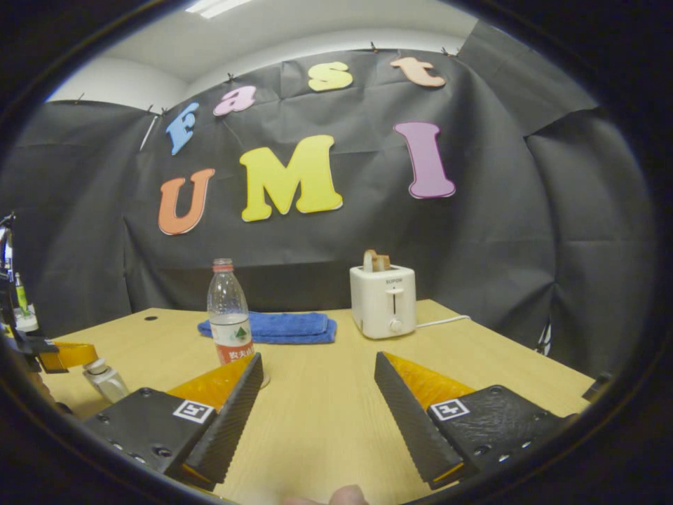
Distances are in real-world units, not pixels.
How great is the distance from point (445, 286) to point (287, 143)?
772 millimetres

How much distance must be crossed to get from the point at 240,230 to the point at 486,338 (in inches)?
31.76

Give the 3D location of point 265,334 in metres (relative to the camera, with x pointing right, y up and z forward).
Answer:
(-0.152, -0.200, 0.451)

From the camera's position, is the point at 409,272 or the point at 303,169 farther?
the point at 303,169

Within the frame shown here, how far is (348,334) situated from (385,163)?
0.589 meters

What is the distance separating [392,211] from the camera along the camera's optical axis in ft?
2.275

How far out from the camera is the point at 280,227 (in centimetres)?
74.0

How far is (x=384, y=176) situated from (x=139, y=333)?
0.923 meters

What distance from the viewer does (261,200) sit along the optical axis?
2.464ft

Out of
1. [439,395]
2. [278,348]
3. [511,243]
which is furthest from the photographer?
[511,243]

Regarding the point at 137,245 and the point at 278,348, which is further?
the point at 137,245

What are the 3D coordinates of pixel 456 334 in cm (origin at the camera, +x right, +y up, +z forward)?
(26.1, -18.9, 41.7)

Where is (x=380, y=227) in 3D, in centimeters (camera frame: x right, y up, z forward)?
(13.6, 8.9, 70.1)

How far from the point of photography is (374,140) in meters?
0.698

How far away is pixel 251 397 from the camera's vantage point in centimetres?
9.6

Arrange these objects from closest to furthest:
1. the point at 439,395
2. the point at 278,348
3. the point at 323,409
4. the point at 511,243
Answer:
1. the point at 439,395
2. the point at 323,409
3. the point at 278,348
4. the point at 511,243

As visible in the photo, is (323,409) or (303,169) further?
(303,169)

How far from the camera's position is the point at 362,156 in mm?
706

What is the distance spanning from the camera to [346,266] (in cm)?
71.5

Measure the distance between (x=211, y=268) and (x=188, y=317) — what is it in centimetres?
22.4

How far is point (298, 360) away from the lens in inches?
14.22

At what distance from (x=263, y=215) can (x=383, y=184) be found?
1.345 feet

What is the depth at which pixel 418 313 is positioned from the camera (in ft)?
1.907
